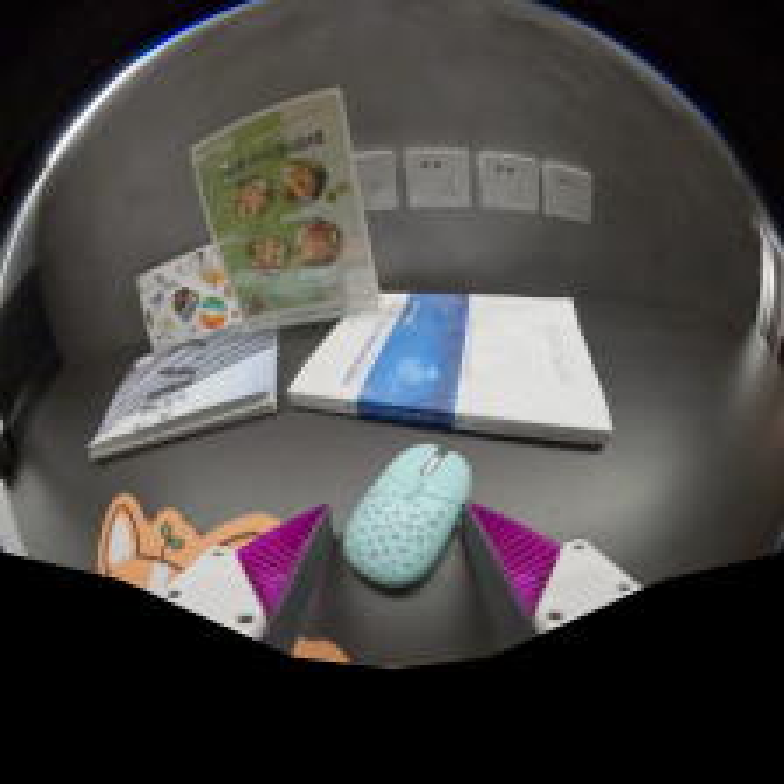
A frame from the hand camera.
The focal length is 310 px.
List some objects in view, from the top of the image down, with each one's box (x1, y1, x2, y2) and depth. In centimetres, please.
1. white wall socket: [406, 150, 472, 206]; 34.4 cm
2. white wall socket: [480, 150, 539, 214]; 34.1 cm
3. white wall socket: [354, 150, 399, 210]; 34.3 cm
4. white wall socket: [542, 161, 595, 224]; 33.0 cm
5. white patterned card: [136, 245, 242, 350]; 41.7 cm
6. white and blue book: [287, 294, 612, 444]; 29.5 cm
7. gray striped book: [88, 329, 276, 462]; 33.4 cm
8. mint green computer mouse: [343, 444, 472, 588]; 15.7 cm

